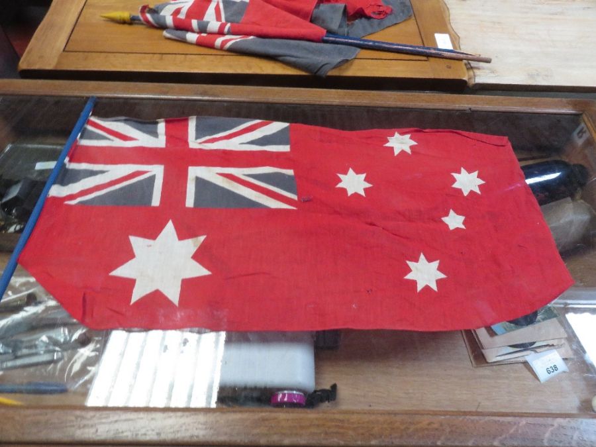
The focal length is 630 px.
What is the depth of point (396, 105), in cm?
94.8
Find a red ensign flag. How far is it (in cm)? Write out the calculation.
Location: (290, 228)
Edge pixels: (40, 224), (548, 236)
Size in pixels = √((548 − 40)² + (236 − 224)²) = 508 px
Actual size ≈ 66.6 cm
Depth = focal length × actual size / size in pixels = 630 × 66.6 / 508 = 82.6 cm
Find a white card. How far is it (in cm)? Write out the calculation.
Location: (547, 364)
Edge pixels: (526, 359), (567, 367)
Size in pixels = √((567 − 526)² + (367 − 359)²) = 42 px
Actual size ≈ 5.2 cm
Depth = focal length × actual size / size in pixels = 630 × 5.2 / 42 = 78.0 cm
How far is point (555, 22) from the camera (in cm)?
120.5
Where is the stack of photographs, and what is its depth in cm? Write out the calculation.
Location: (518, 339)
Edge pixels: (469, 348), (564, 330)
Size in pixels = √((564 − 469)² + (348 − 330)²) = 97 px
Actual size ≈ 12.2 cm
Depth = focal length × actual size / size in pixels = 630 × 12.2 / 97 = 79.2 cm
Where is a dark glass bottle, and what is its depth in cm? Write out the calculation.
Location: (554, 179)
Edge pixels: (526, 181), (587, 177)
Size in pixels = √((587 − 526)² + (181 − 177)²) = 61 px
Actual size ≈ 9.1 cm
Depth = focal length × actual size / size in pixels = 630 × 9.1 / 61 = 94.0 cm
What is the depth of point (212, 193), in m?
0.856
